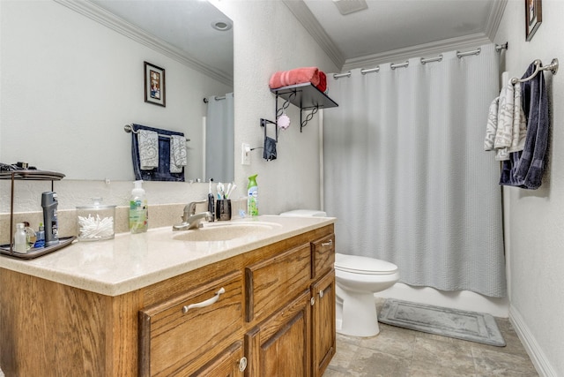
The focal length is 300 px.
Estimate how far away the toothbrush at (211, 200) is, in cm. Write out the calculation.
Opposite edges: (211, 178), (211, 221)
Actual span across the line of sight ≈ 20.4 cm
Span in pixels = 221 - 178 = 43 px
Depth = focal length · actual span / span in pixels = 300 · 20.4 / 43 = 142.3 cm
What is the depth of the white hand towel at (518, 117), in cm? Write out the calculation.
Opposite edges: (520, 82), (515, 152)
Actual span across the line of sight ≈ 36.8 cm
Span in pixels = √((520 - 515)² + (152 - 82)²) = 70 px
Depth = focal length · actual span / span in pixels = 300 · 36.8 / 70 = 157.7 cm
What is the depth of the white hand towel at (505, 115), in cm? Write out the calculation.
Opposite edges: (507, 73), (500, 149)
Actual span across the line of sight ≈ 41.1 cm
Span in pixels = √((507 - 500)² + (149 - 73)²) = 76 px
Depth = focal length · actual span / span in pixels = 300 · 41.1 / 76 = 162.2 cm
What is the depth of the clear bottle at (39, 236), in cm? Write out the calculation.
Opposite edges: (40, 222), (40, 248)
Actual span across the line of sight ≈ 6.4 cm
Span in pixels = 248 - 222 = 26 px
Depth = focal length · actual span / span in pixels = 300 · 6.4 / 26 = 73.8 cm
